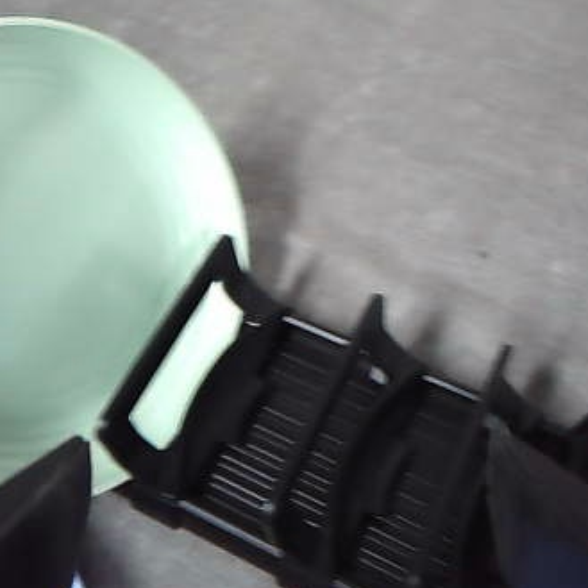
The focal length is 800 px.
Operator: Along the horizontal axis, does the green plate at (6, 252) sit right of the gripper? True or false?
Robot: False.
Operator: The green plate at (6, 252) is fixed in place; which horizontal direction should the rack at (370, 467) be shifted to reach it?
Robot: Left.
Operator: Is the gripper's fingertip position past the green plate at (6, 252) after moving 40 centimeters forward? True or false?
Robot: True.
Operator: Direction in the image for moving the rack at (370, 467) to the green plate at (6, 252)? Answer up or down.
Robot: Up.
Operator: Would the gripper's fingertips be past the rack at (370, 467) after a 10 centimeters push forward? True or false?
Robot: False.
